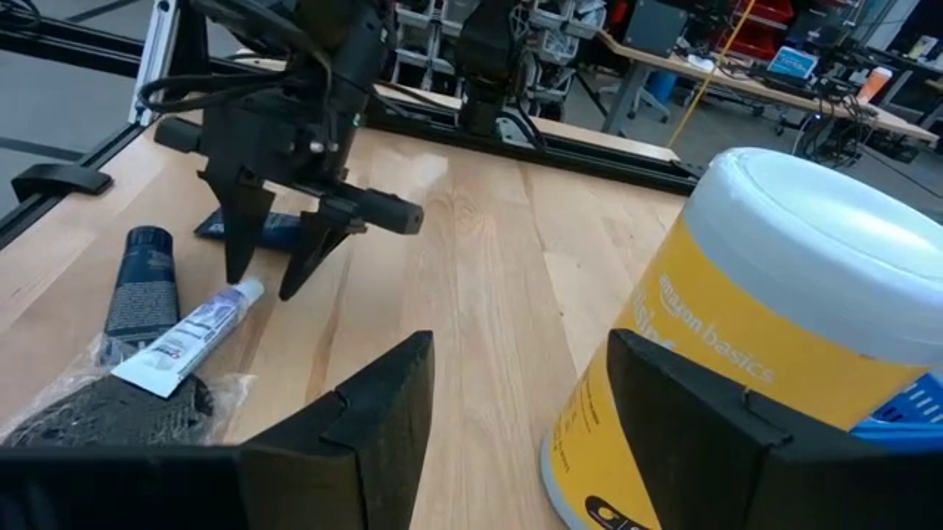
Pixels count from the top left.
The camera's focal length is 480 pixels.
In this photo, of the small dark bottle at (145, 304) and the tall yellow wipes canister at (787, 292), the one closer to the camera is the tall yellow wipes canister.
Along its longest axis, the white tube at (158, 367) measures 9.6 centimetres.
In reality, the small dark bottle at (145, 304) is 4.2 centimetres wide.
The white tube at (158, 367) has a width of 2.7 centimetres.
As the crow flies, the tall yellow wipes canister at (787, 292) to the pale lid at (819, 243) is 1.8 centimetres.
